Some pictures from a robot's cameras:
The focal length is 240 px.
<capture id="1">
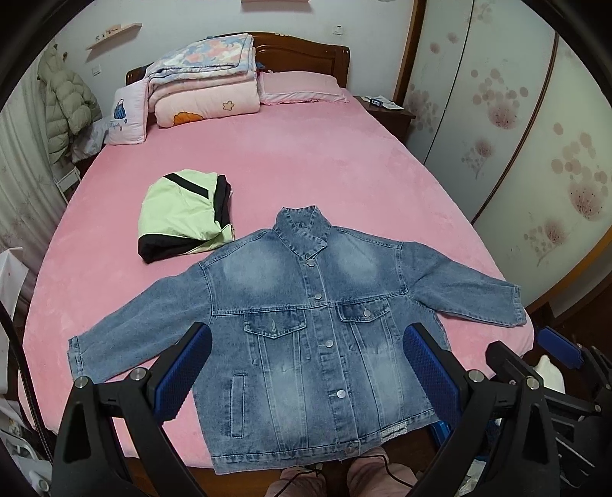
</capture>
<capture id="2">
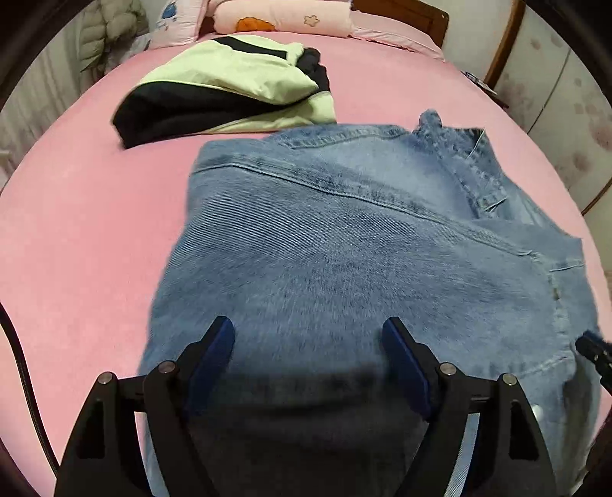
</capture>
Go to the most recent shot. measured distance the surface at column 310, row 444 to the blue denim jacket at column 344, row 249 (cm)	10.7
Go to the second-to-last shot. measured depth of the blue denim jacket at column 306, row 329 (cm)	47.8
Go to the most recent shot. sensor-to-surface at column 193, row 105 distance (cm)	18.0
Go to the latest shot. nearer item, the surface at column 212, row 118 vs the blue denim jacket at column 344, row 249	blue denim jacket at column 344, row 249
